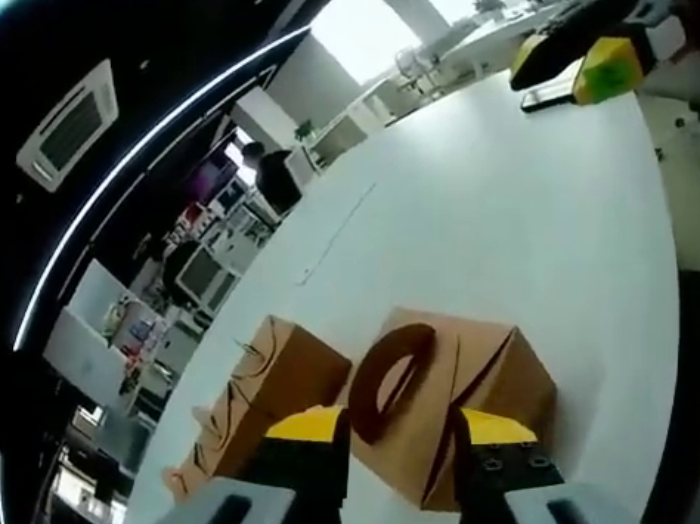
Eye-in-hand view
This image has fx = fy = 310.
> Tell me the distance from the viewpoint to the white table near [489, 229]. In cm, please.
Approx. 32.1 cm
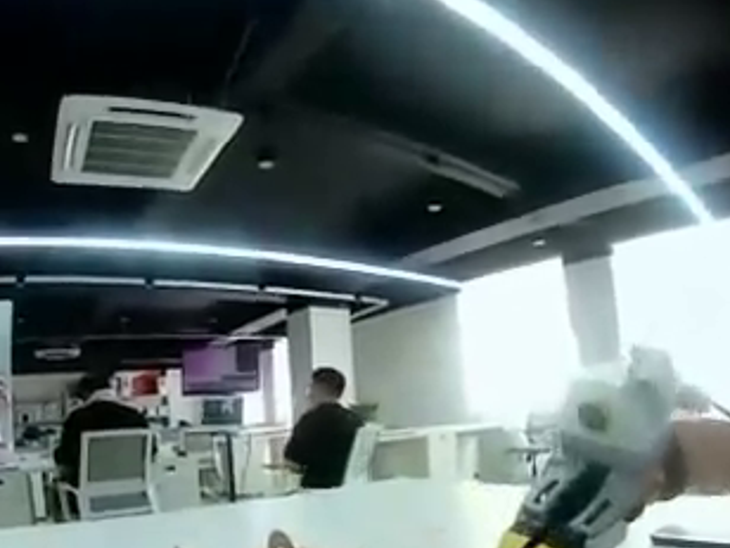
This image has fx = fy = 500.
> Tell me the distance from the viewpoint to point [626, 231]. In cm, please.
Approx. 468.4 cm
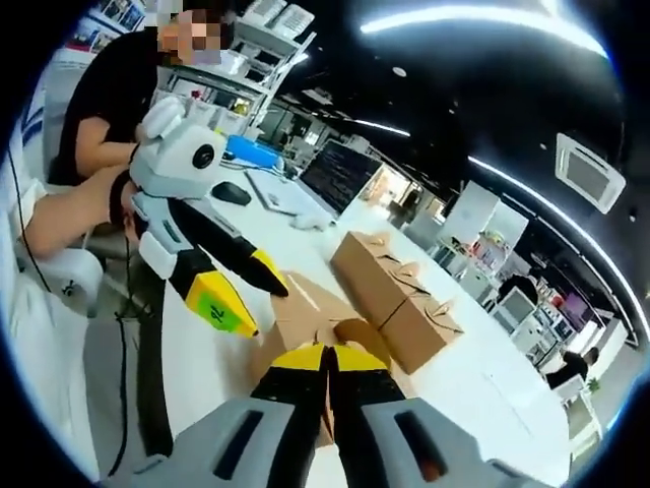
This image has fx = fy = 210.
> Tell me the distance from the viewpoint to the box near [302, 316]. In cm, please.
Approx. 17.3 cm
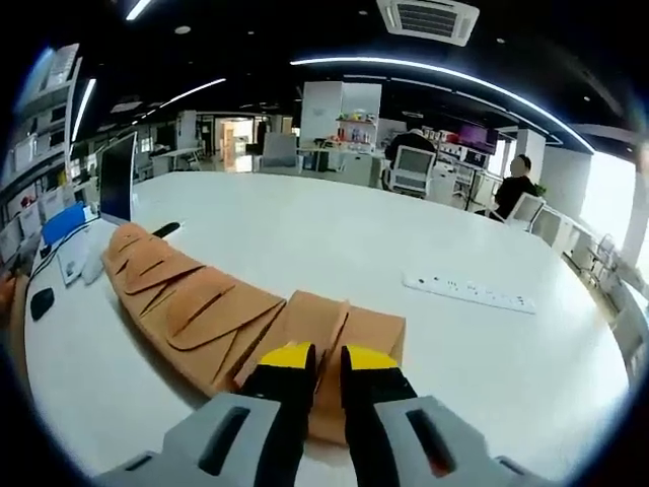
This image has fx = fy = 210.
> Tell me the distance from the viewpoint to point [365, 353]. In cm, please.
Approx. 9.8 cm
